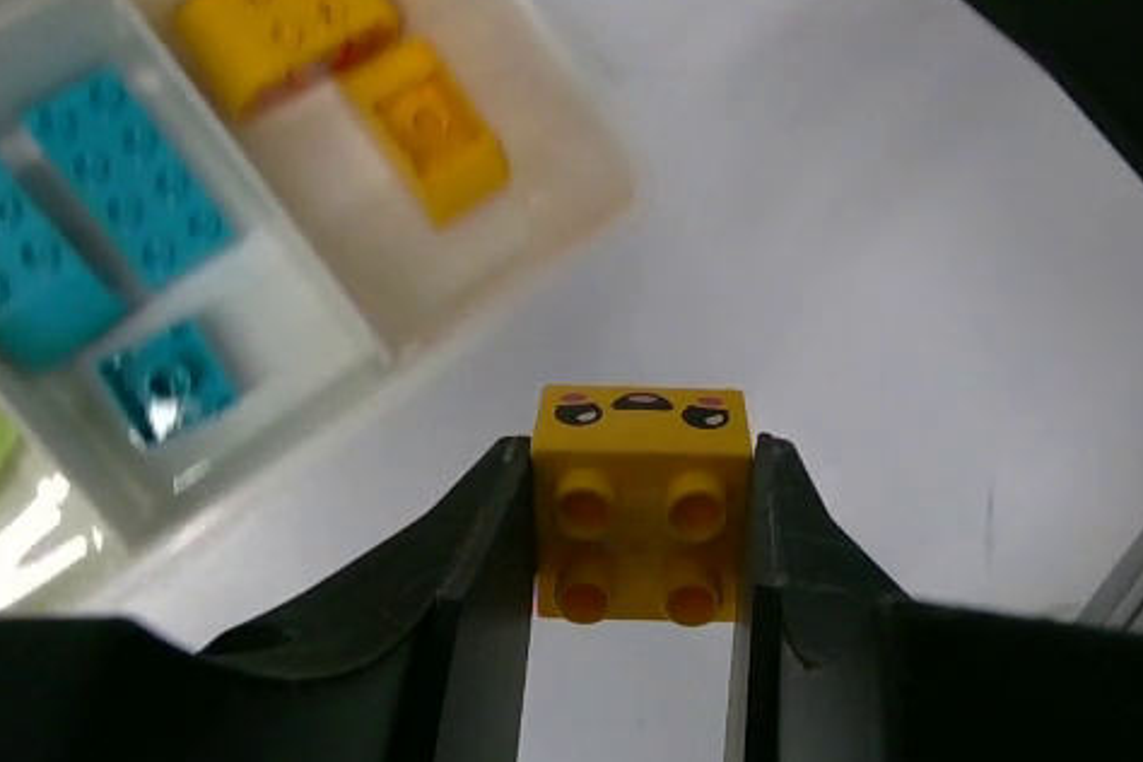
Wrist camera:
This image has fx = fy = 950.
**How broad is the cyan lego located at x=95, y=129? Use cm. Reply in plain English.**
The cyan lego located at x=95, y=129: about 3.1 cm.

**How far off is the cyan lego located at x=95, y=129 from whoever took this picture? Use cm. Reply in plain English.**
Around 28.6 cm.

